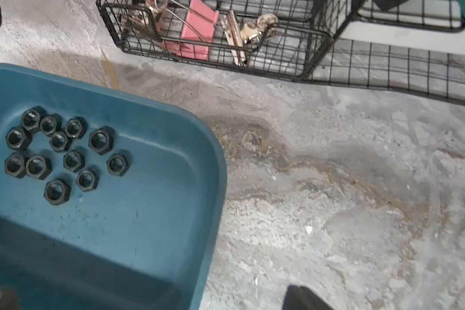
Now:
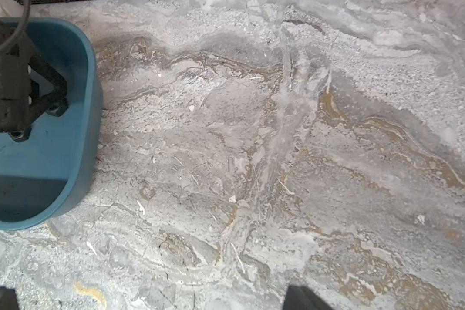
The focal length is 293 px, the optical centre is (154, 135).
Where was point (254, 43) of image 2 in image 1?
[396, 168]
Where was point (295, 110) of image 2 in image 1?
[440, 268]
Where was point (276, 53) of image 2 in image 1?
[423, 188]
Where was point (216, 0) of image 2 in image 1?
[354, 101]
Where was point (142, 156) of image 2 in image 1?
[242, 273]
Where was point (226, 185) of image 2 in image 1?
out of view
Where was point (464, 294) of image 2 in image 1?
out of view
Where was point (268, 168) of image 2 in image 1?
out of view
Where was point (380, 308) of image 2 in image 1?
out of view
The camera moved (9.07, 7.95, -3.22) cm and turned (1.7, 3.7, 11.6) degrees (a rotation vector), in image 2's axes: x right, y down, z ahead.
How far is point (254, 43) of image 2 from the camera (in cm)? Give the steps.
Match in image 1: (396, 168)
Lens distortion: small, but non-square pixels can throw off triangulation
Estimated depth ≈ 29.3 cm
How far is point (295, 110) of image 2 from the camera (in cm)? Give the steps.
Match in image 1: (440, 268)
Lens distortion: small, but non-square pixels can throw off triangulation
Estimated depth ≈ 27.0 cm
